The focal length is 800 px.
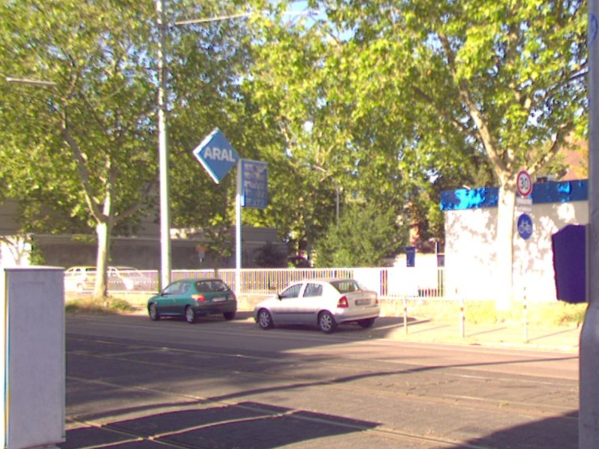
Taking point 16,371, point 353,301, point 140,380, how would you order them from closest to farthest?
point 16,371 → point 140,380 → point 353,301

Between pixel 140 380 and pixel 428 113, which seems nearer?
pixel 140 380

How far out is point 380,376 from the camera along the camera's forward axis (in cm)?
1023

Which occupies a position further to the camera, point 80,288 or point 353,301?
point 80,288

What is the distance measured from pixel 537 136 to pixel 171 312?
13412mm

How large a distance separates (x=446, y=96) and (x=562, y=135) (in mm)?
4191

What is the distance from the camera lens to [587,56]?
1.78 metres

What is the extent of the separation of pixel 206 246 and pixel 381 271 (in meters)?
22.6

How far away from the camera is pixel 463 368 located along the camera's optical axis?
37.1ft

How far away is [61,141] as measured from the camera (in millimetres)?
37515

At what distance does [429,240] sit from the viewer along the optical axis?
71488mm

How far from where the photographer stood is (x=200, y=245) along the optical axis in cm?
5488

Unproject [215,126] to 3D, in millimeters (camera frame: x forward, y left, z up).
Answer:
(35926, 3559, 4154)

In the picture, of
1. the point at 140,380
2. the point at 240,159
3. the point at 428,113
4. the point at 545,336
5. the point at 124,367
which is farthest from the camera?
the point at 240,159

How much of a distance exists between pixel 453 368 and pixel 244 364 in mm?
3131

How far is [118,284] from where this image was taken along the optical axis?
37854mm

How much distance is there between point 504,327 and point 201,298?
10306 millimetres

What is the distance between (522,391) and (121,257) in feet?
146

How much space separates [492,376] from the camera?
10133 millimetres

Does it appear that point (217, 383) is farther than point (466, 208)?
No

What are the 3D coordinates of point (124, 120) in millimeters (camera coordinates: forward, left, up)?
(38493, 7985, 4629)

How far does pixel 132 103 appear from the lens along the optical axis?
121 feet

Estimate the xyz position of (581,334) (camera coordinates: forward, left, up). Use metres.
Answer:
(17.78, -6.56, -2.49)
